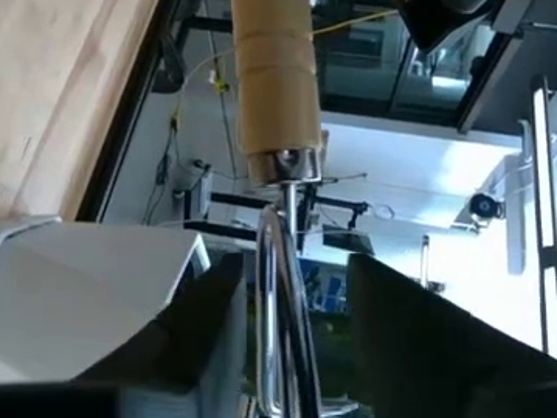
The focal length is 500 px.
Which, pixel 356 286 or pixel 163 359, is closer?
pixel 163 359

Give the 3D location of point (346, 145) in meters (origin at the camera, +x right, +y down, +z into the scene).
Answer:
(0.720, -0.681, 5.367)

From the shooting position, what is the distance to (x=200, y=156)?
159.18 inches

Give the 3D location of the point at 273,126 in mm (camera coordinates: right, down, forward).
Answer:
(-1, -16, 96)

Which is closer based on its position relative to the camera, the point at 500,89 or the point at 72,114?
the point at 72,114

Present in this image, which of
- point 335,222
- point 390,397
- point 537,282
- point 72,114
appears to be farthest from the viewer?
point 335,222

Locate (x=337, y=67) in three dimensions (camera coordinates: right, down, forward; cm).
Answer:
(57.5, -139.1, 491.2)

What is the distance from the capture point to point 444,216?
5570 millimetres

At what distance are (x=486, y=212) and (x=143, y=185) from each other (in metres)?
3.708

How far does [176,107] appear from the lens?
3309 millimetres

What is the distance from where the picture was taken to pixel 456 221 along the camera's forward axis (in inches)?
212.45

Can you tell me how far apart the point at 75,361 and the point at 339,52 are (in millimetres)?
4774

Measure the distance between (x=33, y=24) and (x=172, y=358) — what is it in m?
0.349

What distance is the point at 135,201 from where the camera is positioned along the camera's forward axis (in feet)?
9.525

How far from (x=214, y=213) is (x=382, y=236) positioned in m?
2.106

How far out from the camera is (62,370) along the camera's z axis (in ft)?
0.923

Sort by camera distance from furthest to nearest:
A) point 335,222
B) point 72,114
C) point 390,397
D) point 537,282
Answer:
point 335,222
point 537,282
point 72,114
point 390,397

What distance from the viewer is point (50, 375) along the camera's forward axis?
282 millimetres

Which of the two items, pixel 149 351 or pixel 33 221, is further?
pixel 33 221

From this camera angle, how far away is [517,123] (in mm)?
5231

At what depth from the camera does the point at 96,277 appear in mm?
294

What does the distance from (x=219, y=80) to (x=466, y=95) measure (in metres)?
2.548

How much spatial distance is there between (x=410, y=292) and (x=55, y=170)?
0.376m
